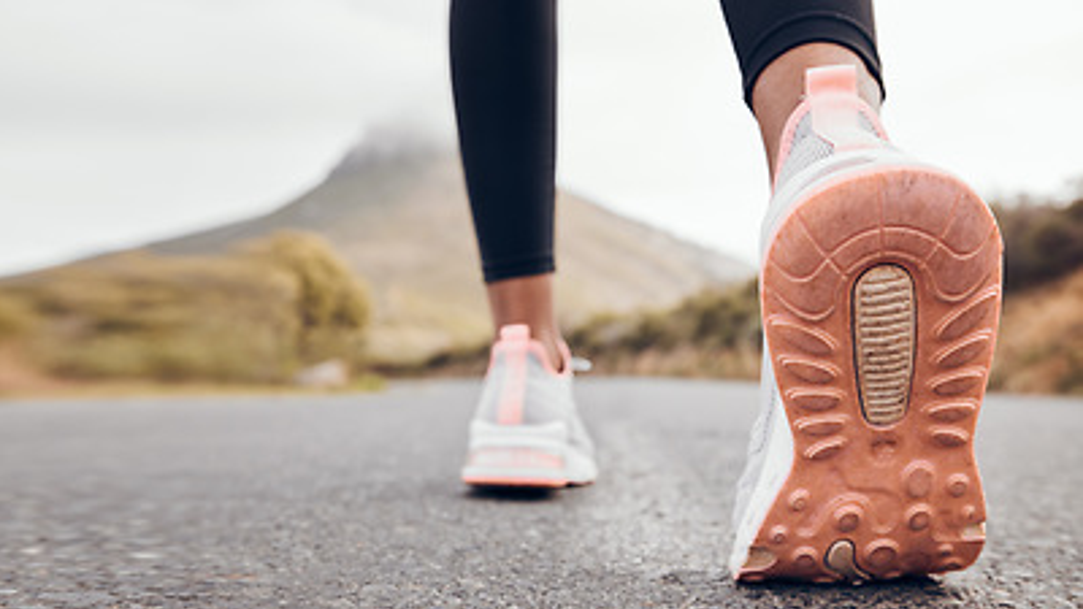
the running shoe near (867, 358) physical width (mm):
102
